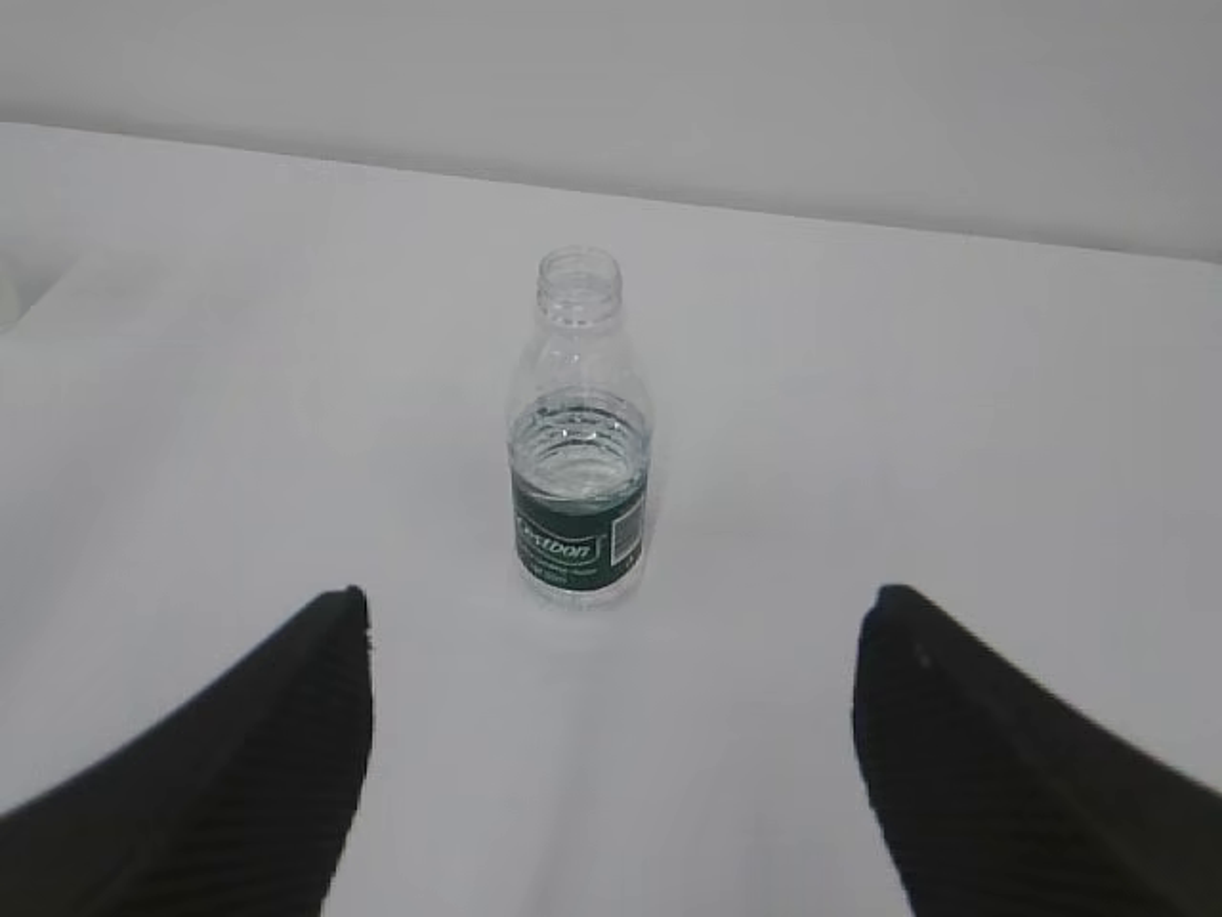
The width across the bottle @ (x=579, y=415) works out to 5.5cm.
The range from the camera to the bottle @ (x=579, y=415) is 34.8cm.
